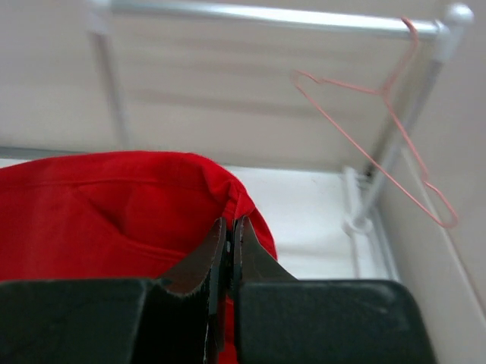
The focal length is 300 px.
[request] Depth of the fabric located at (98, 205) from the viewer?
(A) 4.0 inches
(B) 7.3 inches
[reply] B
[request] Measure the spot at pixel (120, 25) to the spot at pixel (335, 109), straight line.
(A) 10.4 inches
(B) 5.4 inches
(C) 20.1 inches
[reply] C
[request] How far does the camera sit from the spot at pixel (120, 25)?
(A) 23.4 inches
(B) 12.7 inches
[reply] A
[request] At what distance from the camera does the spot at pixel (431, 34) appear?
(A) 14.9 inches
(B) 26.0 inches
(C) 45.3 inches
(D) 8.5 inches
[reply] A
